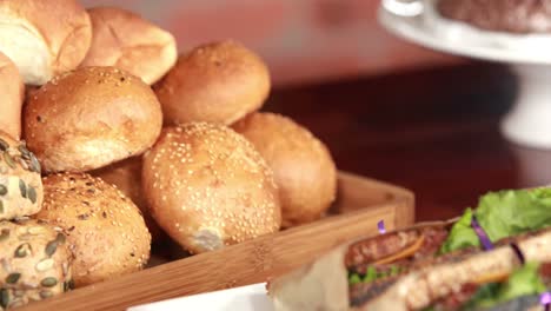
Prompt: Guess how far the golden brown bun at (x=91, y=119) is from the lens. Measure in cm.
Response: 98.8 centimetres

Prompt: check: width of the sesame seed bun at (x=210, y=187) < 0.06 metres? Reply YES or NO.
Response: NO

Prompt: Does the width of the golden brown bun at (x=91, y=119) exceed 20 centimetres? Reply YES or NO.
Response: NO

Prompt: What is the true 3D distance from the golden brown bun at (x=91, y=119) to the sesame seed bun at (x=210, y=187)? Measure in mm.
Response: 91 millimetres

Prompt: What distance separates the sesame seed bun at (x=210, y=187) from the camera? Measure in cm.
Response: 100.9 centimetres

